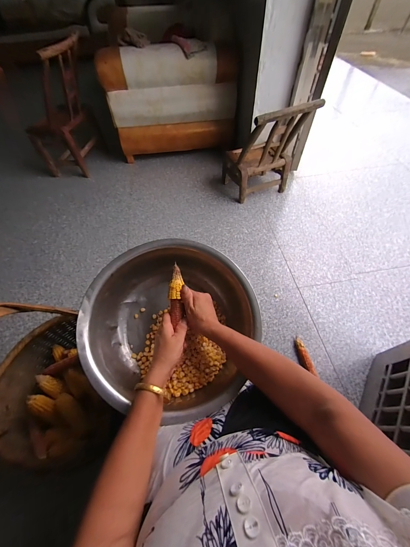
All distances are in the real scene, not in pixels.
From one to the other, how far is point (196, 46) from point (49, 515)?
1927 millimetres

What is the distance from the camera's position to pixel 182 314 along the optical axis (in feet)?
1.452

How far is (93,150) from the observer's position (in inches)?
63.47

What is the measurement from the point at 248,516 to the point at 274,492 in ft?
0.101

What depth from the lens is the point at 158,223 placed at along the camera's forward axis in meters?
1.236

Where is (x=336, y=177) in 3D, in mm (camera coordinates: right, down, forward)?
(808, -588, 1371)

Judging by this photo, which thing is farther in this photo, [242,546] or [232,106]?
[232,106]

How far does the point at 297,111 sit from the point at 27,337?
1.229 m

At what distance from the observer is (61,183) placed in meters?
1.417

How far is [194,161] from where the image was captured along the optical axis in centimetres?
153.1

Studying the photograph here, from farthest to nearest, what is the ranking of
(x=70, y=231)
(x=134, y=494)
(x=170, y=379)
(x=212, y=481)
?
(x=70, y=231) > (x=170, y=379) > (x=134, y=494) > (x=212, y=481)

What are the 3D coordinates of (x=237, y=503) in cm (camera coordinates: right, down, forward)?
(2.9, 20.7, 20.1)

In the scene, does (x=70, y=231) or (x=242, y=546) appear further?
(x=70, y=231)

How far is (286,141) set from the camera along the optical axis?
3.618 ft

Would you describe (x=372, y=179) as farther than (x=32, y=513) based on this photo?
Yes

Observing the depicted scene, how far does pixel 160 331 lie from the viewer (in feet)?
1.368

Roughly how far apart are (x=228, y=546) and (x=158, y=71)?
5.265ft

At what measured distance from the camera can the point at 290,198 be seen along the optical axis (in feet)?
4.292

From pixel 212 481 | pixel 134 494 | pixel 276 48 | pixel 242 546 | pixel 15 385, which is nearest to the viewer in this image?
pixel 242 546

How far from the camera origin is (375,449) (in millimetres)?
248

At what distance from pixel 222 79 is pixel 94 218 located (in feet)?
3.673

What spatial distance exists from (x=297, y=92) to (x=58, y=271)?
1445mm

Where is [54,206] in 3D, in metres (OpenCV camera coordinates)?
(-0.871, -0.384, 1.290)
